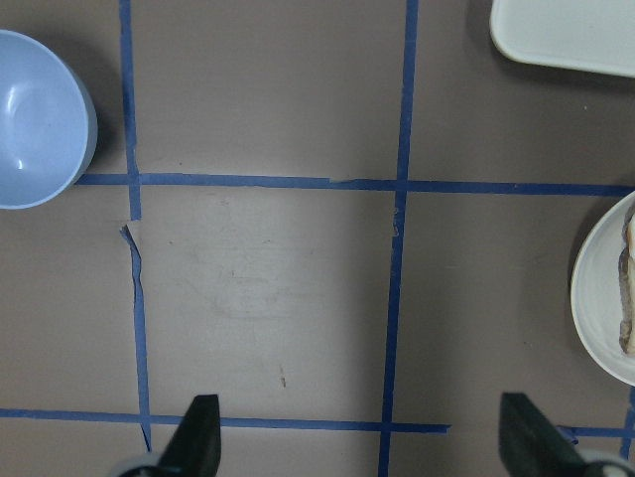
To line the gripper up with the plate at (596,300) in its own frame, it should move 243 mm right and 29 mm down.
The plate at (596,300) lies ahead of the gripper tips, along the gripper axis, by 268 mm.
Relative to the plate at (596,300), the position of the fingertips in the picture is lower.
